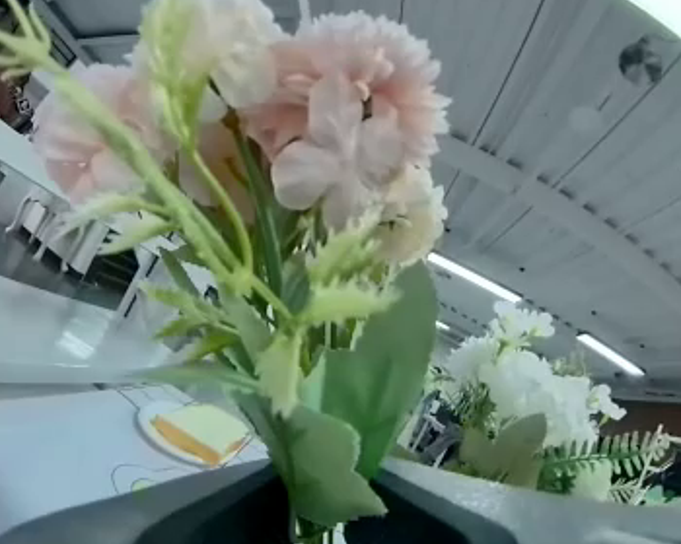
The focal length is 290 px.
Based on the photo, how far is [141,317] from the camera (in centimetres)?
142.8

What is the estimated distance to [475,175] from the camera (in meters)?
2.222

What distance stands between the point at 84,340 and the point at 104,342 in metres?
0.106

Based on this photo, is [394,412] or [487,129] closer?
[394,412]

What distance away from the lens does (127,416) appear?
0.323m

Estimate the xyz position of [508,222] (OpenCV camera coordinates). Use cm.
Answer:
(166.7, -52.2, 274.5)

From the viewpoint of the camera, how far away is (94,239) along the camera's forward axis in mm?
2893

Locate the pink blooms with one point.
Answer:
[320,115]

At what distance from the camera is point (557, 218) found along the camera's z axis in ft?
6.997

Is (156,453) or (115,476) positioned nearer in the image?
(115,476)

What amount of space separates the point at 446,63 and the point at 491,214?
1.544 metres

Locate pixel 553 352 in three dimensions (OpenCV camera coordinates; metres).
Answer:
(3.260, 1.130, 3.842)

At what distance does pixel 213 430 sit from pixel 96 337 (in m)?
0.881

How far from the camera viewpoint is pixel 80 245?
9.200 ft

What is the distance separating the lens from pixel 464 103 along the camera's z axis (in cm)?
195.5

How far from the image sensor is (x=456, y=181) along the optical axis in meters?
2.674

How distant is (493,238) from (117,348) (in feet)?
11.212
